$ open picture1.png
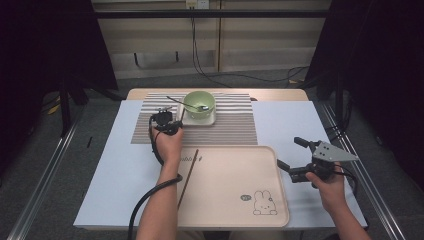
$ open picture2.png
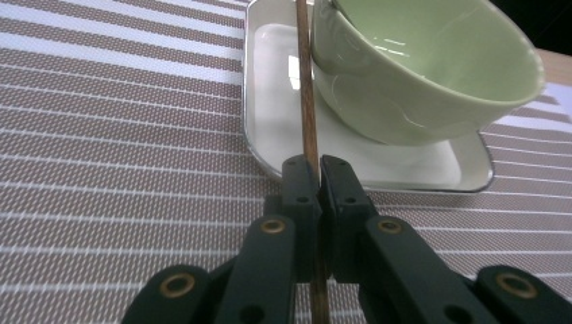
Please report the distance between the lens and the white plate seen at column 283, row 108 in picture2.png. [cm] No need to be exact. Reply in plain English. I'd say 17 cm.
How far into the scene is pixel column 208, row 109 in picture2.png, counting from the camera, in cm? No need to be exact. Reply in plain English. It's about 16 cm away.
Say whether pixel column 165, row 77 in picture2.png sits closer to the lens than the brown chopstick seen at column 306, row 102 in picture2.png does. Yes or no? No.
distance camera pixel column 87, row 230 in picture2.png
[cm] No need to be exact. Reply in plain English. I'd estimate 11 cm.
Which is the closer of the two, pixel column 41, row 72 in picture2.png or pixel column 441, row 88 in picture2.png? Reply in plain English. Pixel column 441, row 88 in picture2.png sits closer.
